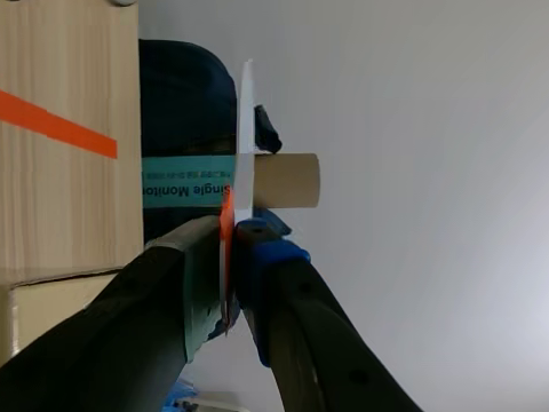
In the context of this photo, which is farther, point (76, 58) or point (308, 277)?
point (76, 58)

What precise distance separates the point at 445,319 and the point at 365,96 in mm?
936

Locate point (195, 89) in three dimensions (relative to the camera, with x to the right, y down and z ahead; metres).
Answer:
(-0.104, -0.151, 0.589)

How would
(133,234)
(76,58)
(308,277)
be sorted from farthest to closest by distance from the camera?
(133,234) > (76,58) > (308,277)

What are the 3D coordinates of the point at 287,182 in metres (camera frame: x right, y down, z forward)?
(0.018, -0.032, 0.627)

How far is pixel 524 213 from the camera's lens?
48.64 inches

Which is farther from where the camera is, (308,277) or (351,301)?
(351,301)

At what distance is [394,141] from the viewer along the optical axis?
1120 millimetres

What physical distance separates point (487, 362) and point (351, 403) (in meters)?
1.986

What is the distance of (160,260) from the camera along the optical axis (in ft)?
0.314

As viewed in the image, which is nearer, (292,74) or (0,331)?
(0,331)

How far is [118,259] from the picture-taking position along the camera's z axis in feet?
1.442

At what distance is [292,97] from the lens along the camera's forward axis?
1068mm

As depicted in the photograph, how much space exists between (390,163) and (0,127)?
997mm

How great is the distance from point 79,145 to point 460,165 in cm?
100.2

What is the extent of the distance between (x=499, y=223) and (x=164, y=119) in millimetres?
1061

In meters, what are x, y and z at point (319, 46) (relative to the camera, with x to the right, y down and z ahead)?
(0.098, -0.348, 0.990)

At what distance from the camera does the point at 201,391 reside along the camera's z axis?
6.672 feet

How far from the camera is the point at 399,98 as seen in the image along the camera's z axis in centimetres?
105.0

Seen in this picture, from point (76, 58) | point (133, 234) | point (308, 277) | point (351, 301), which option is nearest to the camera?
point (308, 277)

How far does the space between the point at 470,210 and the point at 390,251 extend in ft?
0.857

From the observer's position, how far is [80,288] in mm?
194

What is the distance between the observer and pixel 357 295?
152.0cm
